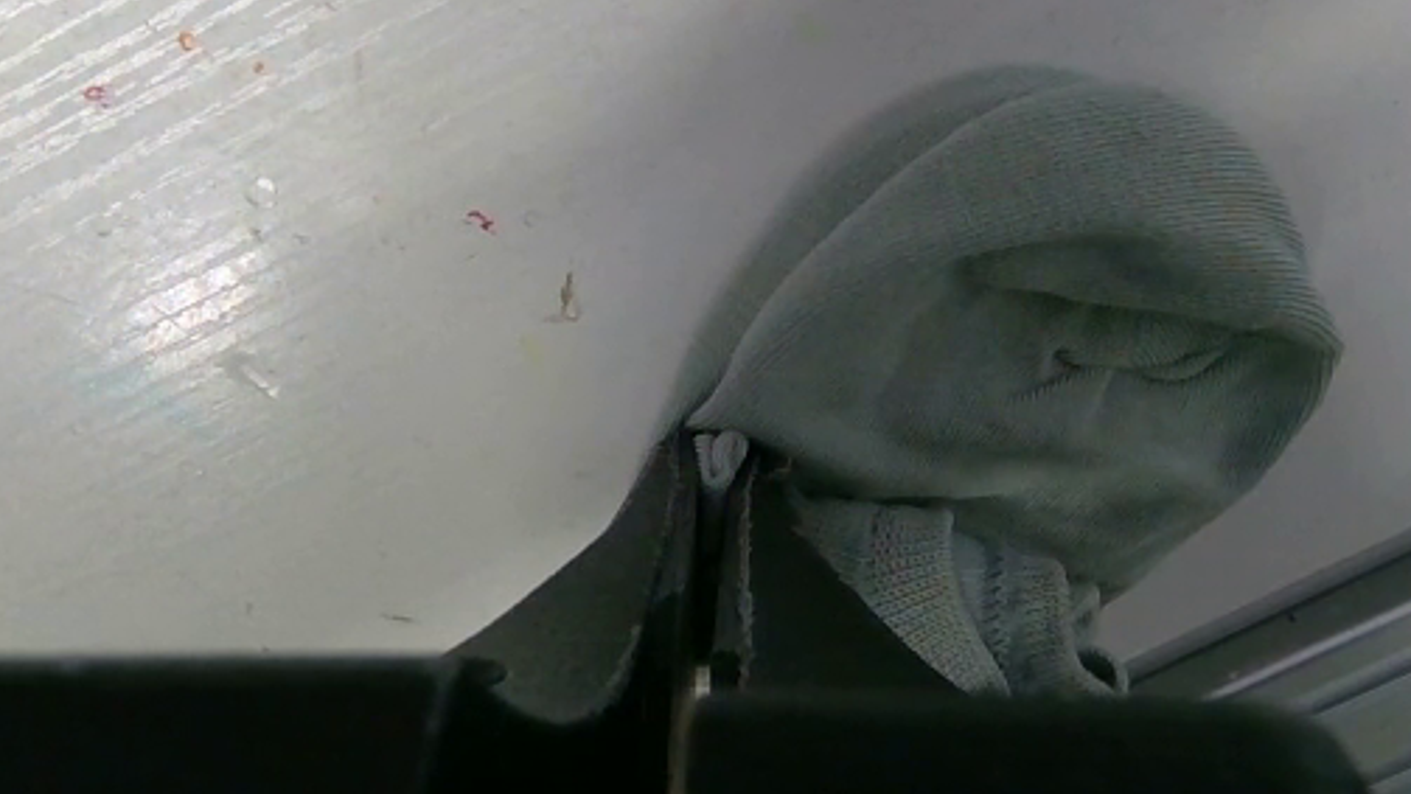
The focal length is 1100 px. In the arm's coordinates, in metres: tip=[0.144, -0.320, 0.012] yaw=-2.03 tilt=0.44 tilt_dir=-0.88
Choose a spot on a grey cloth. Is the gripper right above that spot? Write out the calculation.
Grey cloth: pixel (1033, 332)
Where the gripper would land: (719, 442)
Error right in the picture ≈ 0.039 m
Error up in the picture ≈ 0.020 m
Picture right, in the arm's axes = (cos(yaw), sin(yaw)) = (cos(-2.03), sin(-2.03)) = (-0.443, -0.896)
Picture up, in the arm's axes = (-sin(yaw), cos(yaw)) = (0.896, -0.443)
Move = error right * picture right + error up * picture up = 0.039 * (-0.443, -0.896) + 0.020 * (0.896, -0.443) = (0.001, -0.044) m
Goal = tip + move = (0.144, -0.320) + (0.001, -0.044) = (0.145, -0.364) m
Length of the move = sqrt(0.001^2 + (-0.044)^2) = 0.044 m
Lined up (within 0.02 m)? 0.044 >= 0.02, so no
